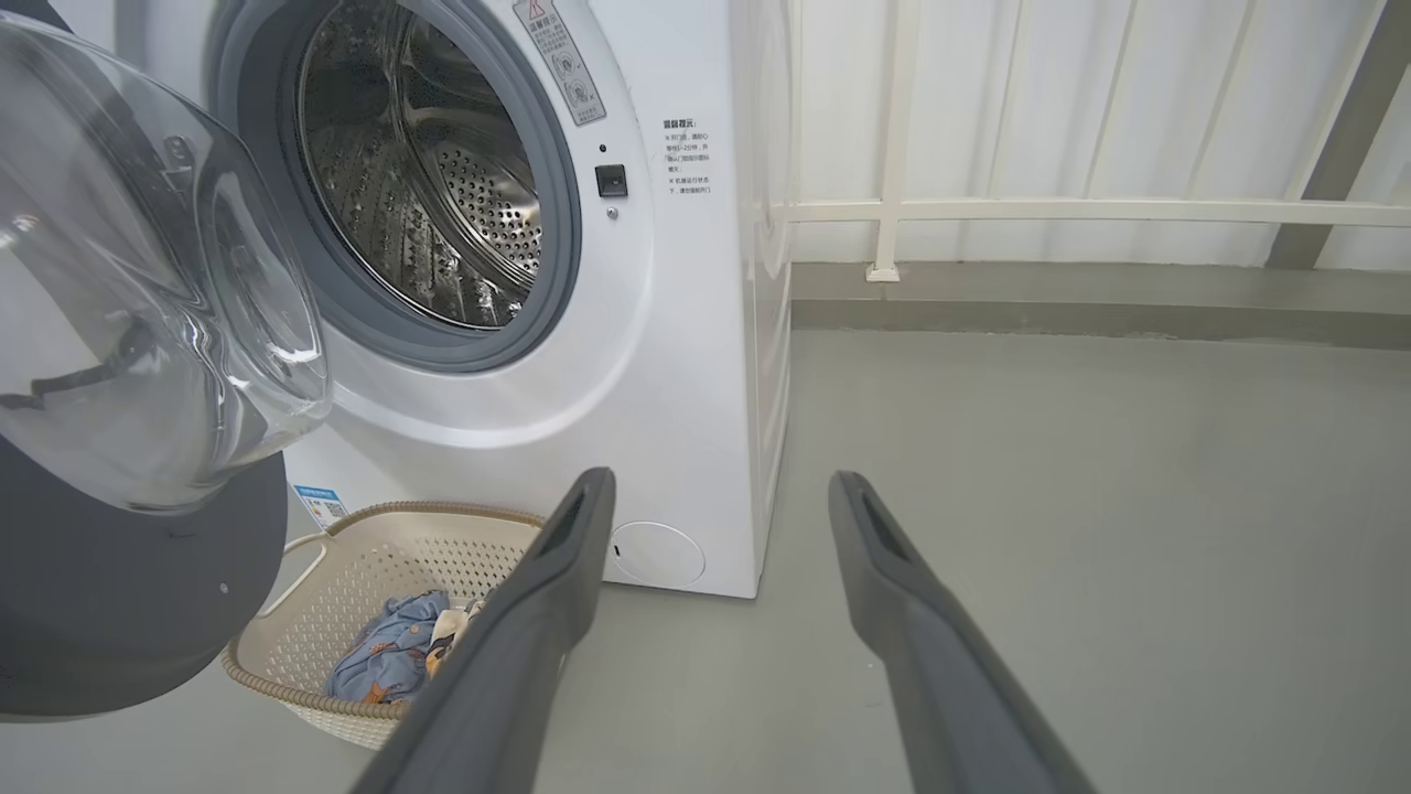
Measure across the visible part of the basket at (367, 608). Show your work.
Physical span: about 22.6 cm
Endpoints: (292, 710), (447, 503)
Span in the image = sqrt((447 - 292)^2 + (710 - 503)^2) = 259 px
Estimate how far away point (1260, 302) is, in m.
0.97
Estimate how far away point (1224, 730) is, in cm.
44.4
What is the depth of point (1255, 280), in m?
1.03
